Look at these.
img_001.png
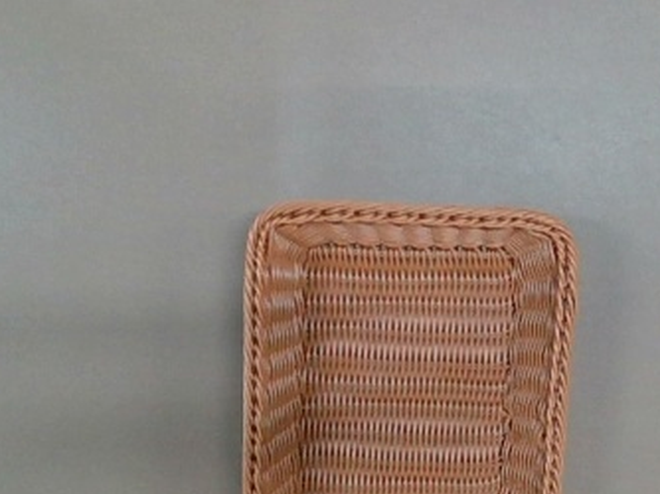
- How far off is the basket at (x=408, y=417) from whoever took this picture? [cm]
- around 62.5 centimetres
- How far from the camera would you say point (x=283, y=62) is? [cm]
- around 62.0 centimetres
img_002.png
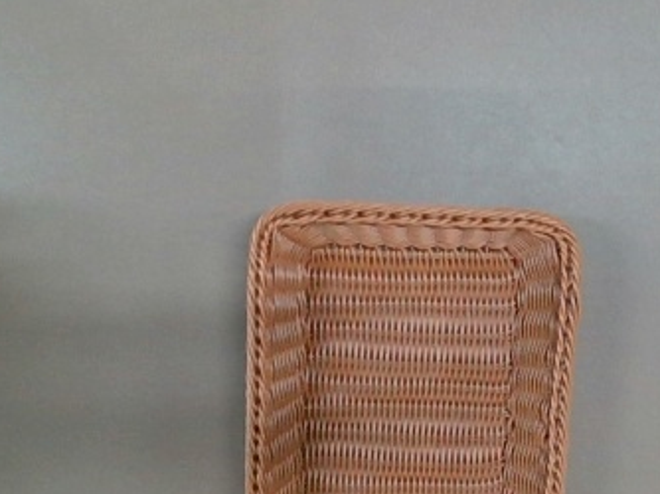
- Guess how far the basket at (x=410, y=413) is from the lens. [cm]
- around 62.5 centimetres
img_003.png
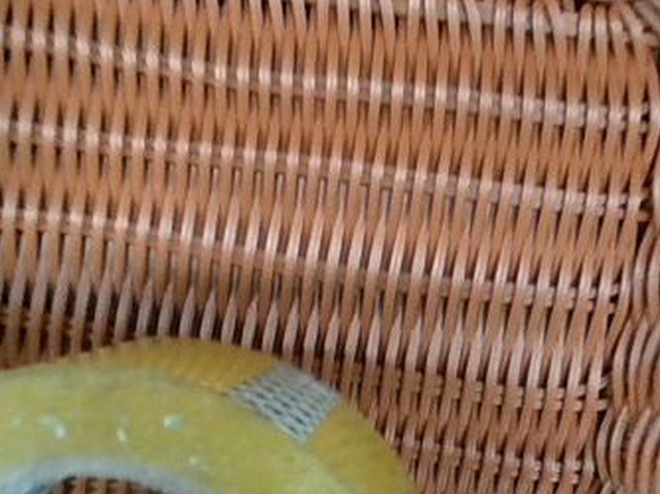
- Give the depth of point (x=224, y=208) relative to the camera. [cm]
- around 19.6 centimetres
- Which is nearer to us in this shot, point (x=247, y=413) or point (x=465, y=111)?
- point (x=247, y=413)
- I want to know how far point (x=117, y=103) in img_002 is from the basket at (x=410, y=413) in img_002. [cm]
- around 33.9 centimetres
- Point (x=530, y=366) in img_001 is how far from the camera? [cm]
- around 58.4 centimetres
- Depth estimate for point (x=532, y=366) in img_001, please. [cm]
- around 58.1 centimetres
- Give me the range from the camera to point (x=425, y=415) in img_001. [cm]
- around 62.3 centimetres
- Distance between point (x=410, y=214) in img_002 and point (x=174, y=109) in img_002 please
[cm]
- around 20.6 centimetres
